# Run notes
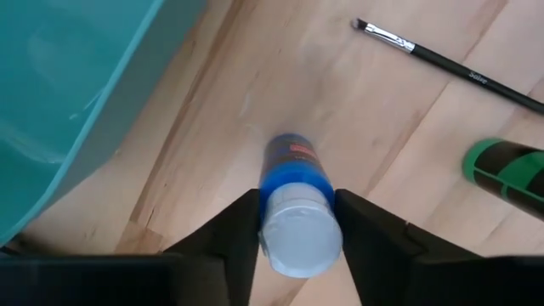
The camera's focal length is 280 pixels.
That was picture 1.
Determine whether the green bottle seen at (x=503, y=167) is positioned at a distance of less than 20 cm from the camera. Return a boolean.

true

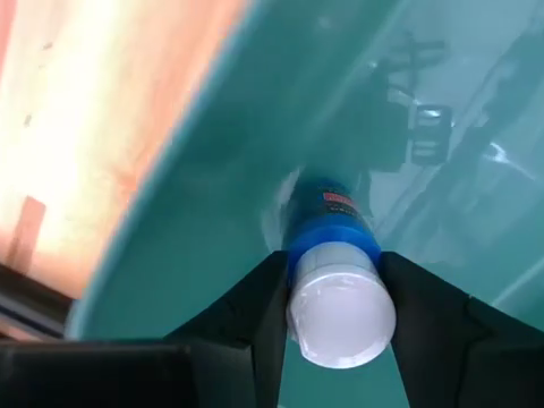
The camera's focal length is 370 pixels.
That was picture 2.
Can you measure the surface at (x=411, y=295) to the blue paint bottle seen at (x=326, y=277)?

1.9 cm

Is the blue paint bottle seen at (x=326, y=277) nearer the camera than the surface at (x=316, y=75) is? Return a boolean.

true

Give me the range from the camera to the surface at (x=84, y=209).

21.1 cm

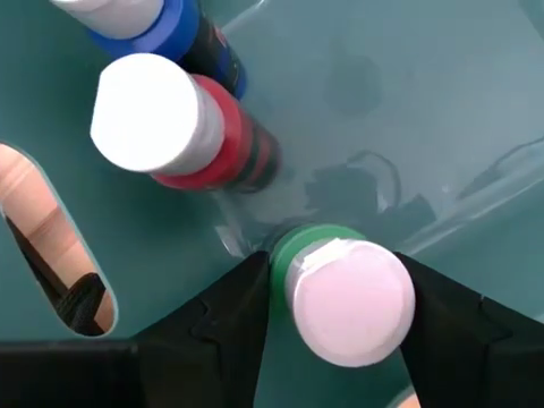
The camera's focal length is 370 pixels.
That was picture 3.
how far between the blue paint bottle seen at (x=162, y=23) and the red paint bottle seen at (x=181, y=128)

4.5 cm

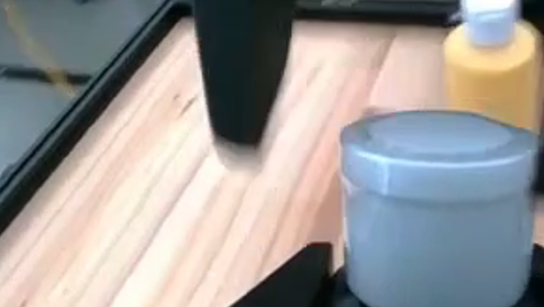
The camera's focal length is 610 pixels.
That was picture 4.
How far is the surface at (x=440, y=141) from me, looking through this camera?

7.5 cm

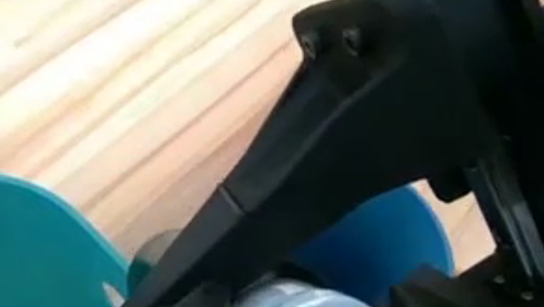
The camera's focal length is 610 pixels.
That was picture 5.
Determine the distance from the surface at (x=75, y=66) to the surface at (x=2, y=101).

4.9 cm

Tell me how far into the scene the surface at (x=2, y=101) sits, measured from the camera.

35.6 cm

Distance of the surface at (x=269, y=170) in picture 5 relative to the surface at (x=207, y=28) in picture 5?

31.3 cm

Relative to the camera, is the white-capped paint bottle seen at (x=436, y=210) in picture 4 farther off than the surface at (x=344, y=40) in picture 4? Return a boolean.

false

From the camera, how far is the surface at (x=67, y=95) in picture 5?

36.5 cm

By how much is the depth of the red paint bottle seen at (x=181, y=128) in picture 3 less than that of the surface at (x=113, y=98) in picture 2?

10.1 cm

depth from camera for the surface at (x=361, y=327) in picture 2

8.5 cm

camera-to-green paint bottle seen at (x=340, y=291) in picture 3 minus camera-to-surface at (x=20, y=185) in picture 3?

-12.7 cm

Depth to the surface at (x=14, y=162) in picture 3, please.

20.3 cm

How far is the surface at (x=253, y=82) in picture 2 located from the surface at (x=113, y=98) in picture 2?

7.1 cm

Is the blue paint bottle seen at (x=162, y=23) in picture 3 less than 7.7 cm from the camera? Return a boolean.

false

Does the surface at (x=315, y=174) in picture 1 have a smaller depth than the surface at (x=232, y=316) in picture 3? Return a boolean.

false

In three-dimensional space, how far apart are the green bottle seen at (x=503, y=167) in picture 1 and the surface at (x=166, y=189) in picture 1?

20.5 cm

